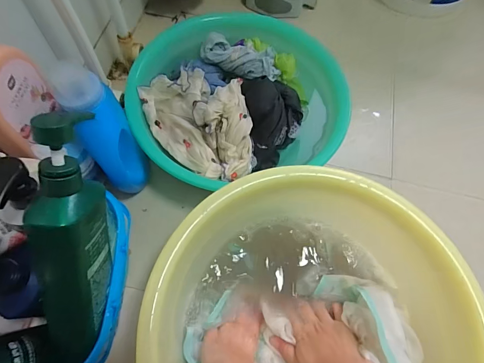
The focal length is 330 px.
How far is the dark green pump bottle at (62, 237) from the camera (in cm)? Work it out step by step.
Edge pixels: (56, 111), (79, 362)
Physical span ≈ 25.6 cm
Span in pixels = √((79 - 56)² + (362 - 111)²) = 252 px
Depth = focal length · physical span / span in pixels = 330 · 25.6 / 252 = 33.5 cm
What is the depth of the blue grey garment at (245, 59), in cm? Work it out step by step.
Edge pixels: (200, 49), (280, 72)
Physical span ≈ 15.6 cm
Span in pixels = √((280 - 200)² + (72 - 49)²) = 83 px
Depth = focal length · physical span / span in pixels = 330 · 15.6 / 83 = 62.0 cm
